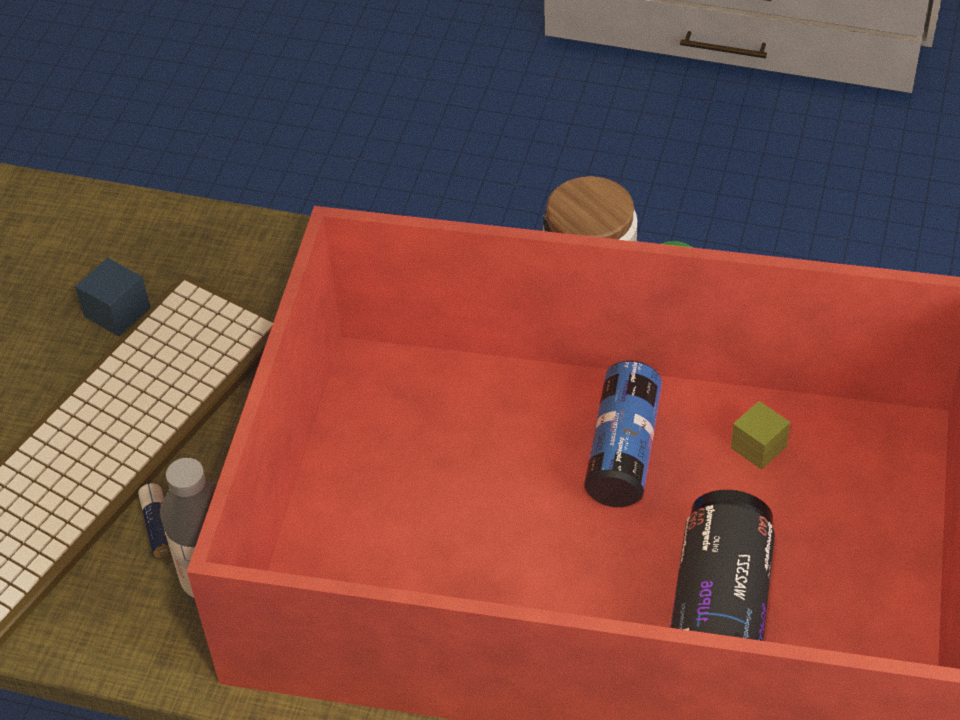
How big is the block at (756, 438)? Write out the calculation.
Physical span ≈ 4.9 cm
Edge pixels: (744, 457), (775, 413)
Apparent span = √((775 - 744)² + (457 - 413)²) = 54 px
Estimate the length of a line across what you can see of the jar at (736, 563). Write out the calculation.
Physical span ≈ 7.4 cm
Edge pixels: (681, 555), (770, 568)
Apparent span = √((770 - 681)² + (568 - 555)²) = 90 px
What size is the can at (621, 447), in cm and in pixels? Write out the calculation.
Physical span ≈ 14.0 cm
Edge pixels: (610, 506), (638, 361)
Apparent span = √((638 - 610)² + (506 - 361)²) = 148 px
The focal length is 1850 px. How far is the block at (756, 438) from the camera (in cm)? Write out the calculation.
Distance = focal length · physical span / apparent span = 1850 · 4.9 / 54 = 167.9 cm
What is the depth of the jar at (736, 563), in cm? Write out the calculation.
Distance = focal length · physical span / apparent span = 1850 · 7.4 / 90 = 152.1 cm
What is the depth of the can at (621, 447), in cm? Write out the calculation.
Distance = focal length · physical span / apparent span = 1850 · 14.0 / 148 = 175.0 cm
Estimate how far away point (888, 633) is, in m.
1.557
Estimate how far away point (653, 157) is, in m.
3.297
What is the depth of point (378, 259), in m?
1.697
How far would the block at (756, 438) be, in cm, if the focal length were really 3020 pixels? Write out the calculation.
Distance = focal length · physical span / apparent span = 3020 · 4.9 / 54 = 274.0 cm
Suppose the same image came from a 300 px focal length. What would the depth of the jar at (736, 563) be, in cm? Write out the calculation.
Distance = focal length · physical span / apparent span = 300 · 7.4 / 90 = 24.7 cm
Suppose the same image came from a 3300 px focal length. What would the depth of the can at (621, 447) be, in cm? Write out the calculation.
Distance = focal length · physical span / apparent span = 3300 · 14.0 / 148 = 312.2 cm
